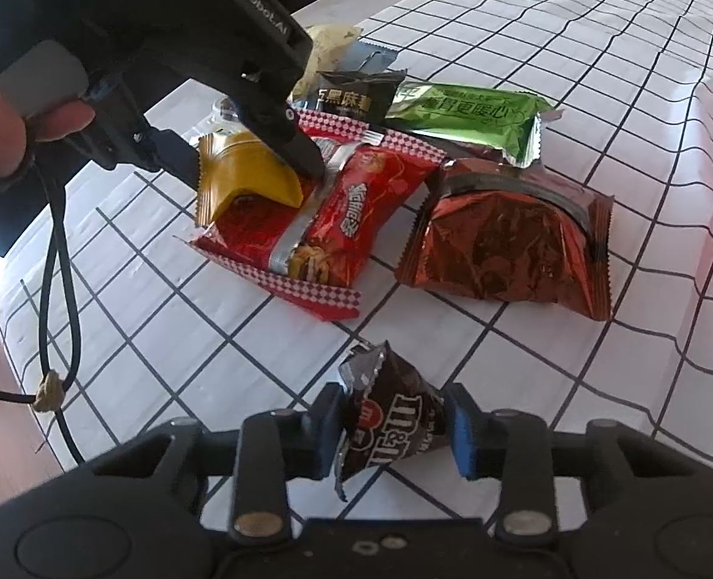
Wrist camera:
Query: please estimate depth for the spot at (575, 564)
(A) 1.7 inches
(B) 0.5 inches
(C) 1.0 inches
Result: A
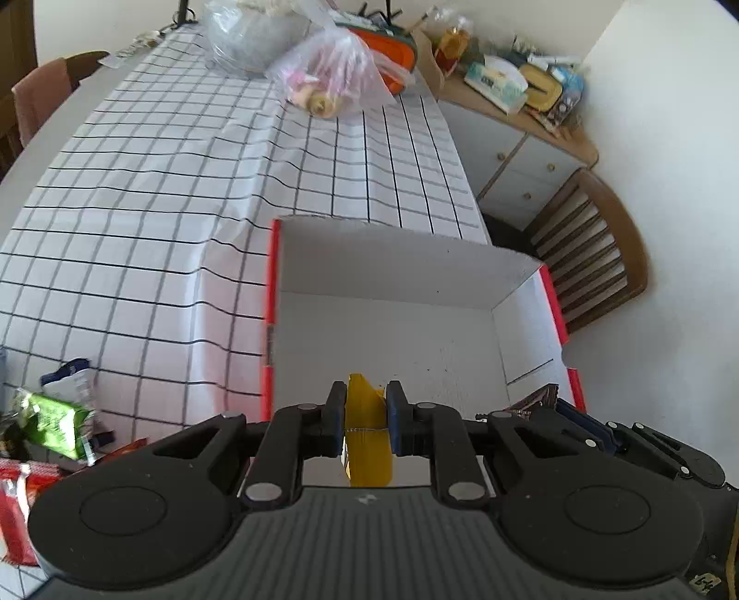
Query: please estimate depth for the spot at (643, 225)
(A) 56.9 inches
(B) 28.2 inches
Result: B
